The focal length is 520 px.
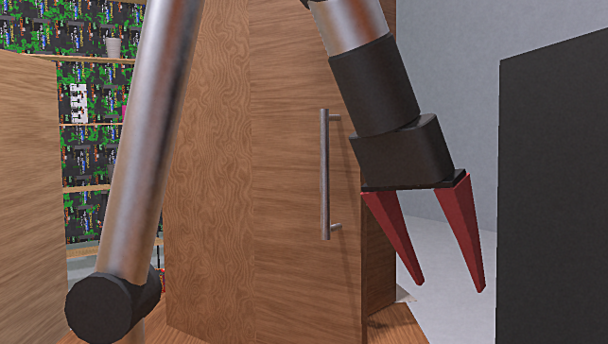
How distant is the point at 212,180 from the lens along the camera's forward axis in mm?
765

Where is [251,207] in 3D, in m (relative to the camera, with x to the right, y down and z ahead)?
(-0.074, 0.049, 0.714)

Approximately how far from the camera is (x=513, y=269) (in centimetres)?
113.3

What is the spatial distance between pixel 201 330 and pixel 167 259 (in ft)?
0.430

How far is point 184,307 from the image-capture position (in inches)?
32.99

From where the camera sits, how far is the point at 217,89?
73.9cm

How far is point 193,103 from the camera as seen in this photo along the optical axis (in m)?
0.779

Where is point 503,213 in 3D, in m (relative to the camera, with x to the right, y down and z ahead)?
(0.450, 0.093, 1.184)

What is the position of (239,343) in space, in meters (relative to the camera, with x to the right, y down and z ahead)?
(-0.094, 0.250, 0.754)

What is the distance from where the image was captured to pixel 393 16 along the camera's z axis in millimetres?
918

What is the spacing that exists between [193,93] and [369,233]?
0.378 m

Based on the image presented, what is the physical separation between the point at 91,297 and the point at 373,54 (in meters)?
0.350

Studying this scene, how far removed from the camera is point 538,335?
3.355 ft

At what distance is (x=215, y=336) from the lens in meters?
0.791

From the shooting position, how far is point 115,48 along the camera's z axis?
257.1 centimetres
